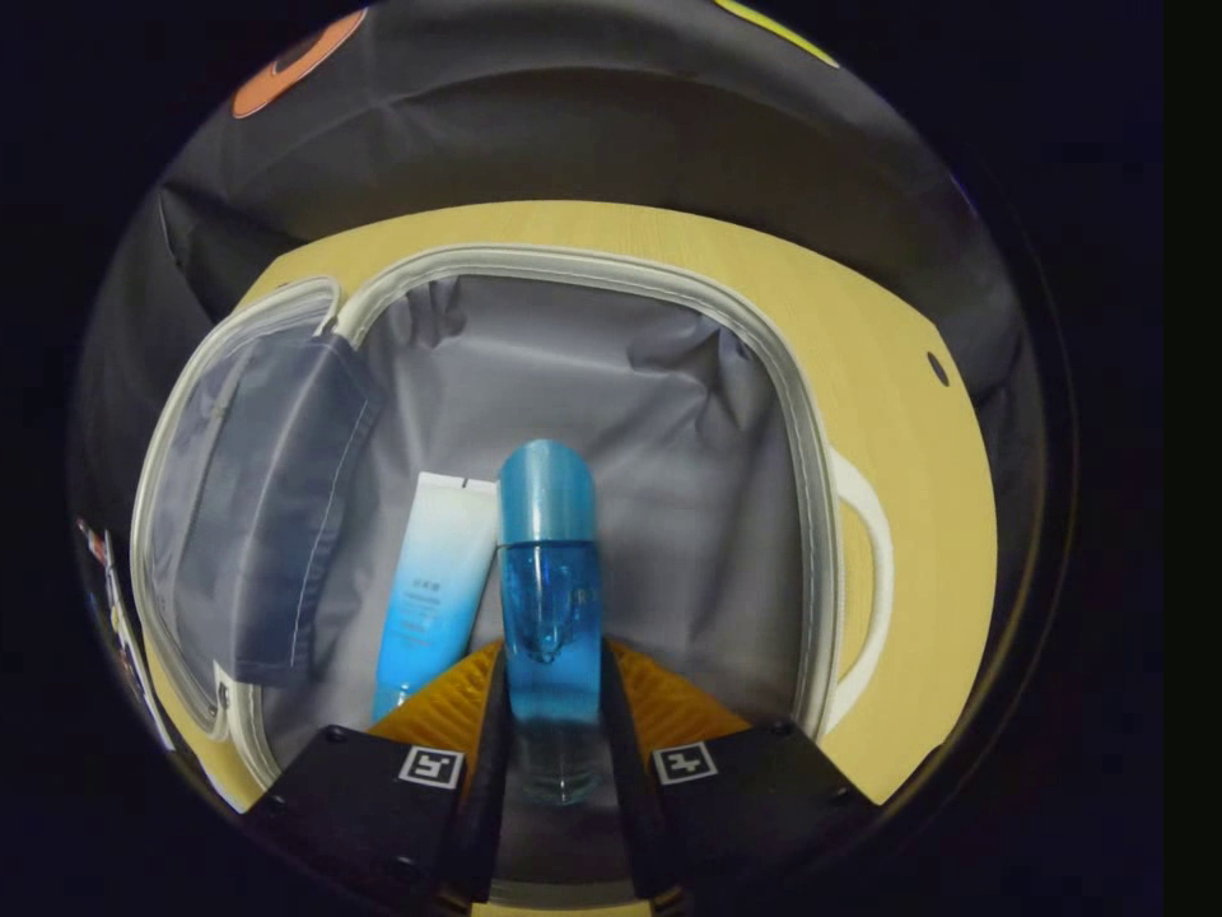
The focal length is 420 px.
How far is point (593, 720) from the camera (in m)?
0.119
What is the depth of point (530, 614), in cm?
12.2
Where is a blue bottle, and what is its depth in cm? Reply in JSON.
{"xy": [549, 573], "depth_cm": 12.3}
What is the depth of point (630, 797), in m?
0.063
